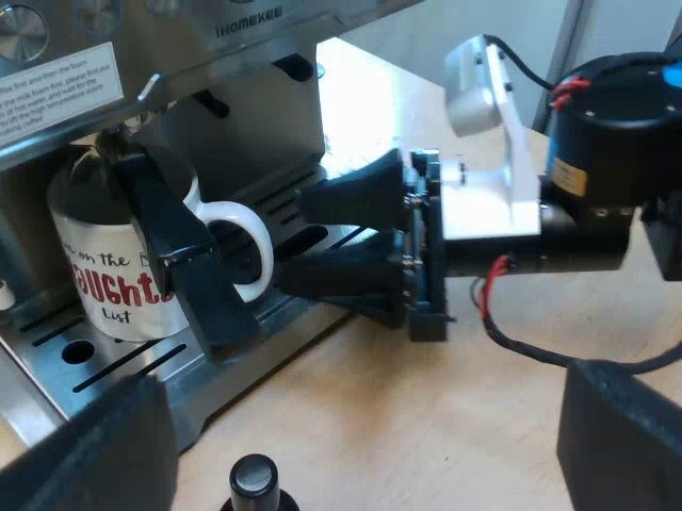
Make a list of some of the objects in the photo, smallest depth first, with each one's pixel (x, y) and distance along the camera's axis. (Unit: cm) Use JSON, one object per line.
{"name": "black portafilter", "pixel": [181, 251], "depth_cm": 25.8}
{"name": "black portafilter", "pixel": [254, 479], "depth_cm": 32.8}
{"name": "white mug", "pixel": [113, 279], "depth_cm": 36.0}
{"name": "black portafilter", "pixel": [371, 196], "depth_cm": 37.7}
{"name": "silver espresso machine", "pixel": [230, 86], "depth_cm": 44.2}

